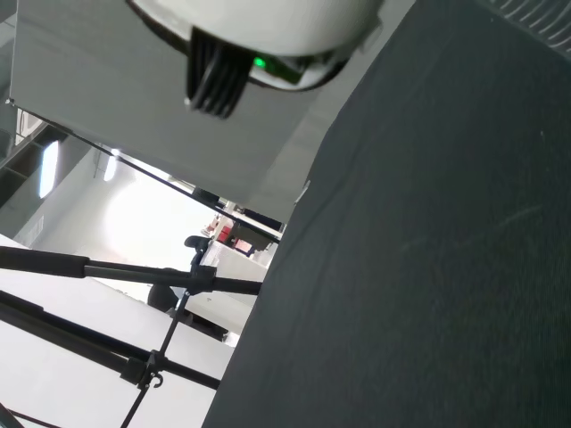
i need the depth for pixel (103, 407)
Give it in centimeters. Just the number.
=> 212.4
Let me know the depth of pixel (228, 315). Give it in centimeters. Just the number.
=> 315.9
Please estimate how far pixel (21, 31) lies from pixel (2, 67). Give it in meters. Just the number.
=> 3.816
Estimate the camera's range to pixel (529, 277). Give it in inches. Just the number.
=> 6.9
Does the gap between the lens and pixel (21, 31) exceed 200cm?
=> no
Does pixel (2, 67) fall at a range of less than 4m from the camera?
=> no
